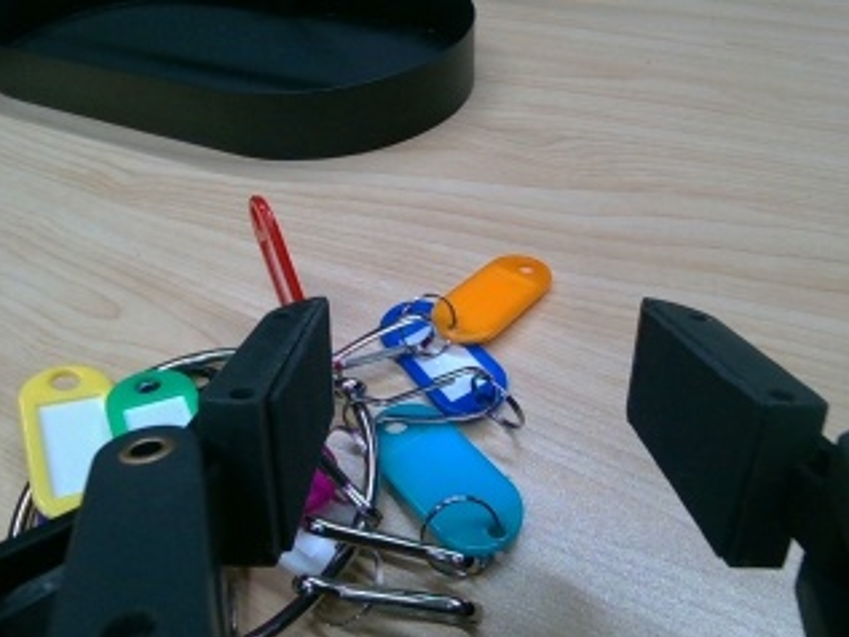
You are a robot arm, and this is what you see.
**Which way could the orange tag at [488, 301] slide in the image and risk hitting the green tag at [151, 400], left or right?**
left

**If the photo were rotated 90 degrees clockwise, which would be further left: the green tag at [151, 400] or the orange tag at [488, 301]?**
the green tag

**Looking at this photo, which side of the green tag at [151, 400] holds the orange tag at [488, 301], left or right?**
right

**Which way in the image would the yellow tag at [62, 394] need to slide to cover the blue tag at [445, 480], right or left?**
right

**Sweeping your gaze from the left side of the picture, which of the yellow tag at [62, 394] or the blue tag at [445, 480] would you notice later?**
the blue tag

